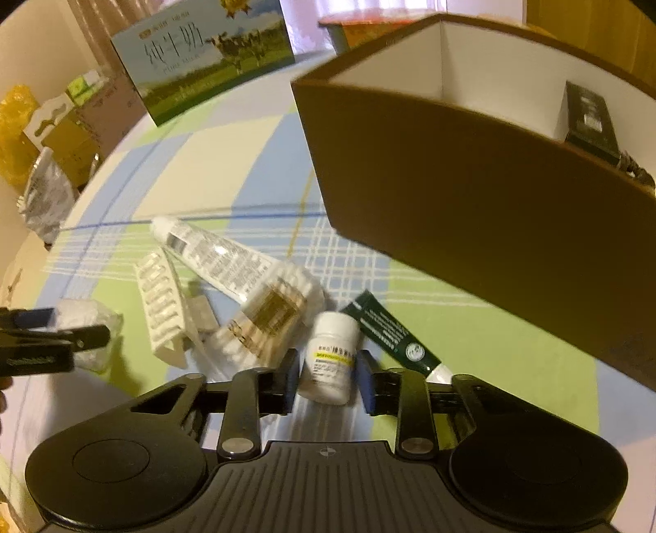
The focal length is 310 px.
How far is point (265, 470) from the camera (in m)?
0.050
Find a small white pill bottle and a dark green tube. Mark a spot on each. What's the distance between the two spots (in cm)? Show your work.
Small white pill bottle: pixel (331, 356), depth ≈ 15.1 cm
Dark green tube: pixel (391, 333), depth ≈ 16.6 cm
Difference across the image ≈ 3.5 cm
Depth difference = 16.6 - 15.1 = 1.5 cm
Distance = √(difference across the image² + depth difference²) = √(3.5² + 1.5²) = 3.8 cm
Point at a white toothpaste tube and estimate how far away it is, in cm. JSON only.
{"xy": [213, 260], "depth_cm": 22.1}
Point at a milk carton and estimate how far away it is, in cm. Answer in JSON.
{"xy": [205, 53], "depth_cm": 35.8}
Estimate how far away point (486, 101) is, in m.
0.265
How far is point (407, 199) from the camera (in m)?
0.149
